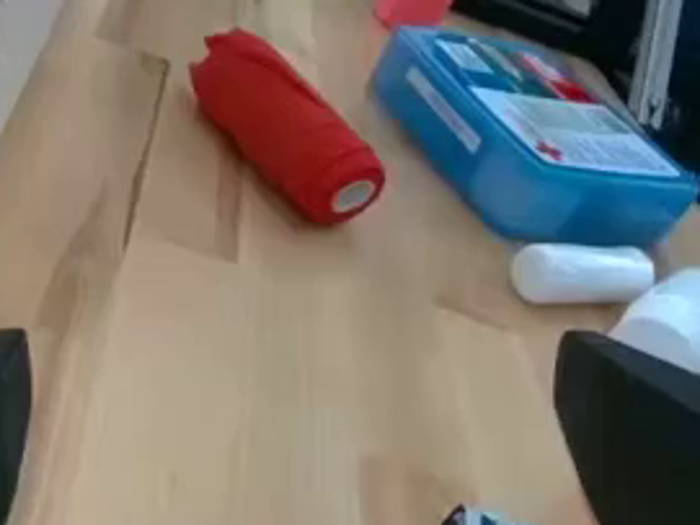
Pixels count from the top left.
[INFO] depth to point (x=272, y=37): 475 mm
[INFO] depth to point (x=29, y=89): 335 mm
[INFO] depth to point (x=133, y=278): 280 mm
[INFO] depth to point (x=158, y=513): 219 mm
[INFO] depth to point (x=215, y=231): 319 mm
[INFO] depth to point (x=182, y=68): 401 mm
